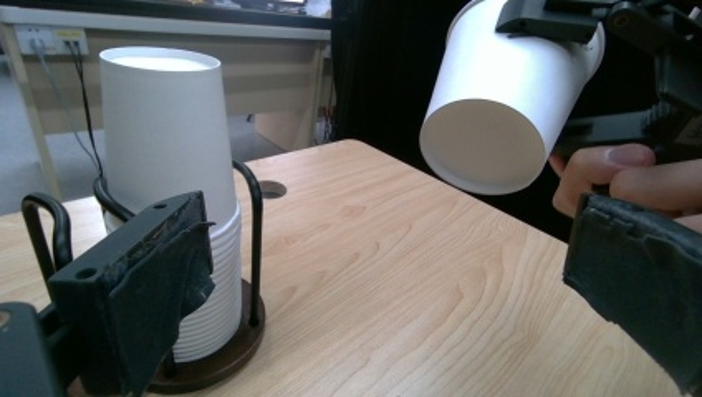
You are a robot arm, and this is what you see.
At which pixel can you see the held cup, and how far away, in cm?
(505, 100), 13 cm

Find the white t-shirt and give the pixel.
not found

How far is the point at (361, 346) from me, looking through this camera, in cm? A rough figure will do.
28

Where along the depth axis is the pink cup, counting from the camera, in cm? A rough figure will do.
not in this picture

